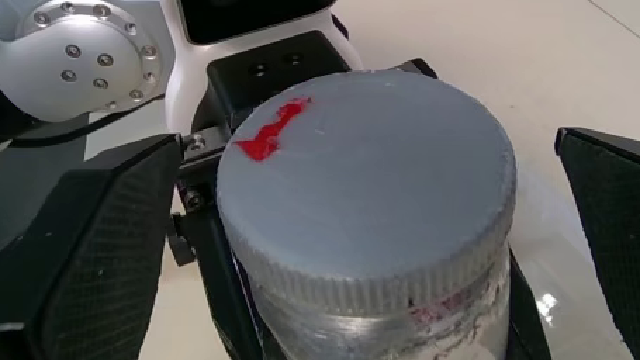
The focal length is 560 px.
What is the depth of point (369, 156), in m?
0.090
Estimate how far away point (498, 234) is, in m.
0.083
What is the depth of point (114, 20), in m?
0.211
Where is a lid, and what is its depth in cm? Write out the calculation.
Location: (367, 184)
Opposite edges: (218, 192), (514, 192)
Apparent size = 514 - 218 = 296 px
Physical size ≈ 4.6 cm
Distance from the camera = focal length * physical size / apparent size = 560 * 4.6 / 296 = 8.7 cm
